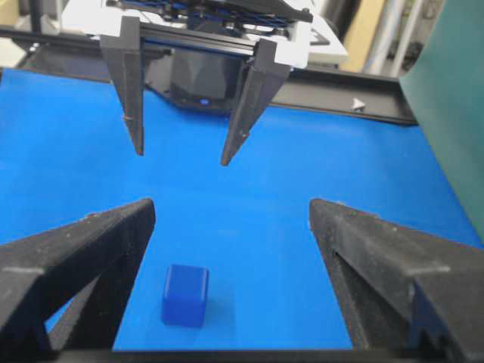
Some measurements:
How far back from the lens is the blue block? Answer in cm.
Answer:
43.6 centimeters.
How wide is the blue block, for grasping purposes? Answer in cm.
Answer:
3.6 centimeters.
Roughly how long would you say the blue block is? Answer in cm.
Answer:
5.3 centimeters.
